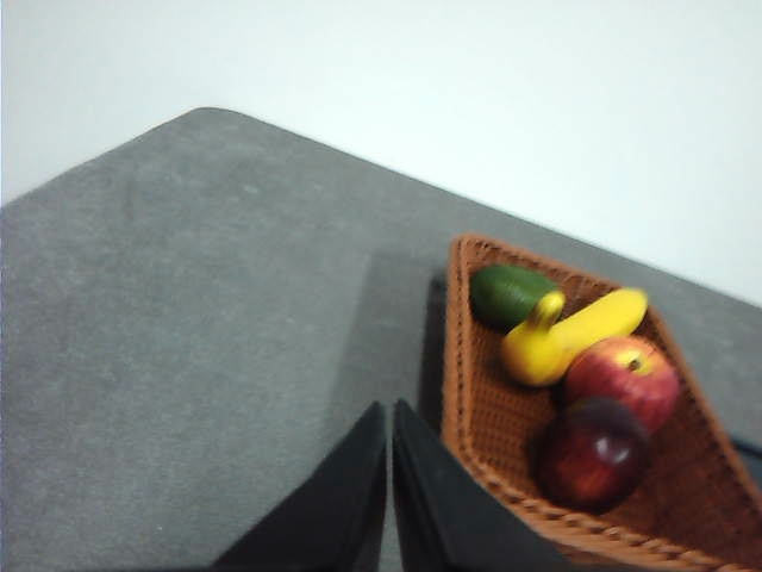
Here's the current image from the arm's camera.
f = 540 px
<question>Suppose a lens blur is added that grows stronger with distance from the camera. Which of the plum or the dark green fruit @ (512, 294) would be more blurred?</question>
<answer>The dark green fruit.</answer>
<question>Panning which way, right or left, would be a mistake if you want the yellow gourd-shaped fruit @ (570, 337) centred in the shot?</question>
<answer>Left.</answer>
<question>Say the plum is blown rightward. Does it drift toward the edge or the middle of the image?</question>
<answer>The edge.</answer>
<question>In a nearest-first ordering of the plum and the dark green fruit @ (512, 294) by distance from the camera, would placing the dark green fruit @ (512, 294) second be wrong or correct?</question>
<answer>Correct.</answer>
